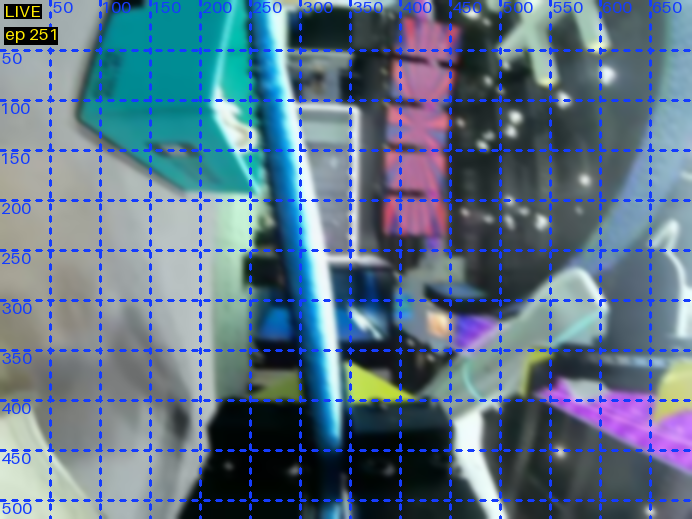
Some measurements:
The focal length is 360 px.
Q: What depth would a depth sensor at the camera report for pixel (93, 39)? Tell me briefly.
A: Pixel (93, 39) sits about 0.23 m away.
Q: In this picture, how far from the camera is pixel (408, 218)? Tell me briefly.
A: 6.93 m.
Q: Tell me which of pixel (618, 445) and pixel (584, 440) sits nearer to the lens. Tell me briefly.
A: That's pixel (618, 445).
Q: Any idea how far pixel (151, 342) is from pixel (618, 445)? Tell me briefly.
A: 5.14 m or so.
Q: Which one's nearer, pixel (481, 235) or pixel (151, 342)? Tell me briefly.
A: Pixel (151, 342) is nearer the lens.
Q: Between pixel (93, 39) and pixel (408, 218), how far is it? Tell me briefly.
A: I'd say 6.89 m.
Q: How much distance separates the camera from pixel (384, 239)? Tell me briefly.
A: About 7.04 m.
